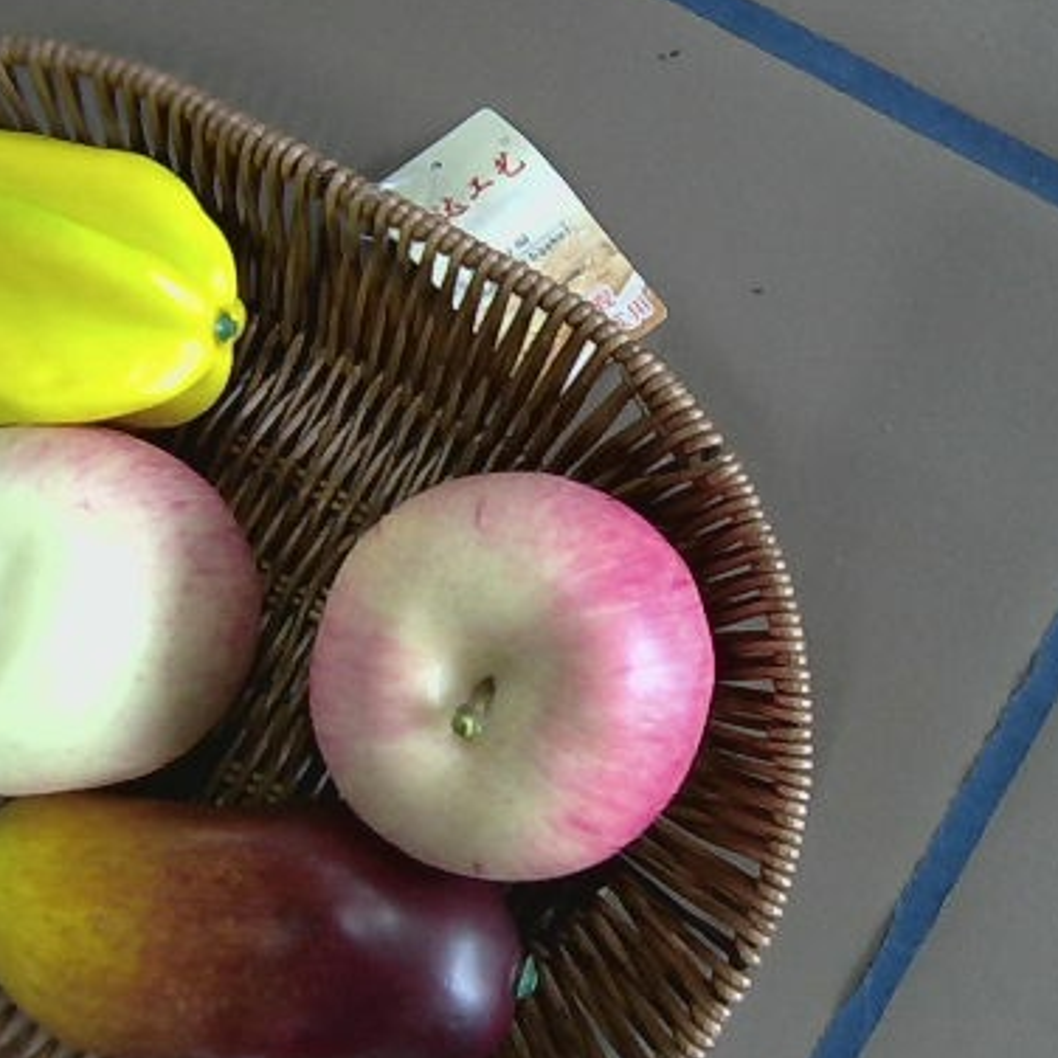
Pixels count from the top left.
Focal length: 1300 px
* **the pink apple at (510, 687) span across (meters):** 0.077
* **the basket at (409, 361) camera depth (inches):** 12.4
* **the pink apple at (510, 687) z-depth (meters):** 0.245
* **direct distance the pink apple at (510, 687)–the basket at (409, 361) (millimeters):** 105
